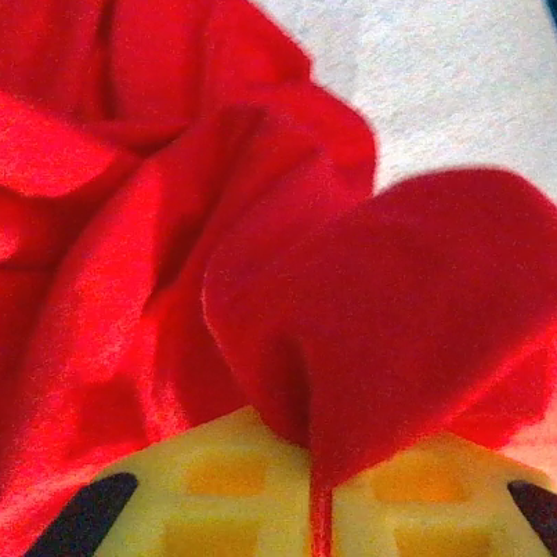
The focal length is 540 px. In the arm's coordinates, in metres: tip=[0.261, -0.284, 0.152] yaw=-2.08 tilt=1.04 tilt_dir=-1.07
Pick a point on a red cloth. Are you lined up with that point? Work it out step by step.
Red cloth: at (134, 242)
Going straight down, the gripper lands at: (113, 420)
Gap right in the picture ≈ -0.006 m, ignoring height (the point only appears right of the landing spot because of the viewpoint)
Gap up in the picture ≈ 0.050 m
Picture right, in the arm's axes = (cos(yaw), sin(yaw)) = (cos(-2.08), sin(-2.08)) = (-0.487, -0.873)
Picture up, in the arm's axes = (-sin(yaw), cos(yaw)) = (0.873, -0.487)
Move = gap right × picture right + gap up × picture up = -0.006 × (-0.487, -0.873) + 0.050 × (0.873, -0.487) = (0.047, -0.019) m
Goal = tip + move = (0.261, -0.284) + (0.047, -0.019) = (0.308, -0.303) m
Distance to move = √(0.047² + (-0.019)²) = 0.051 m
Lined up (within 0.02 m)? 0.051 ≥ 0.02, so no
